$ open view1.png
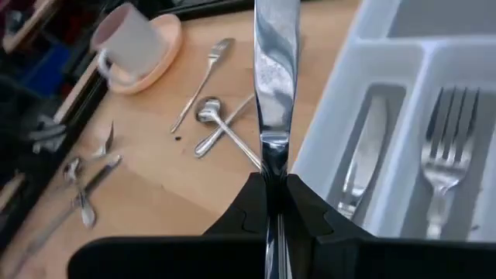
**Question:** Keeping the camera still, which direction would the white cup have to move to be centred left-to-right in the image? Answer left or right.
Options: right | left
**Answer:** right

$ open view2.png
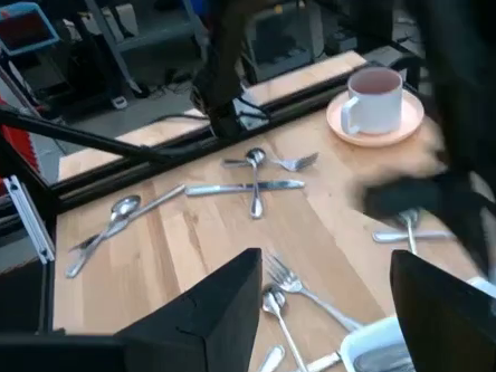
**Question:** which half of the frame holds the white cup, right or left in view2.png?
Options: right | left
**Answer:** right

